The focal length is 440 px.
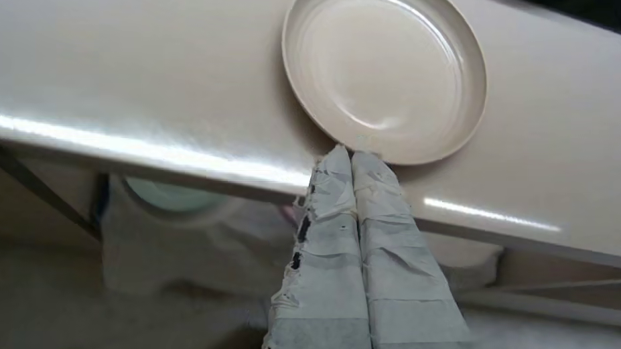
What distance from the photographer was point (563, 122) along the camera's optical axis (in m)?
0.46

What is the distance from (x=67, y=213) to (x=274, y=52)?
1.301 feet

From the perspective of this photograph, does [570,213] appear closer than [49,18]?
No

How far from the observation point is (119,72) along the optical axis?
34.6 cm

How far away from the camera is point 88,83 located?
337 mm

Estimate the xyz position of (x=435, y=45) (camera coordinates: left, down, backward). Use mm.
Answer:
(-124, -127, -434)

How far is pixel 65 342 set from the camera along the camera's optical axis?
3.137 ft

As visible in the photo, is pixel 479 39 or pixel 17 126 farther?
pixel 479 39

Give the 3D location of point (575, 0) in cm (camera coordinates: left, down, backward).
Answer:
(-31.1, -20.5, -51.3)

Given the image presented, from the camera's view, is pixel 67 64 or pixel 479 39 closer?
pixel 67 64

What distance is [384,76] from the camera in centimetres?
40.9

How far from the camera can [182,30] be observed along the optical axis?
1.211 ft

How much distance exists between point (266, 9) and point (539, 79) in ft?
0.97

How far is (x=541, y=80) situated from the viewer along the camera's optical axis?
1.521 ft

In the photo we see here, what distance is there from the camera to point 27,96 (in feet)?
1.06

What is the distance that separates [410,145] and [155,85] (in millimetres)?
223

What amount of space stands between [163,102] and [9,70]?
11.1cm
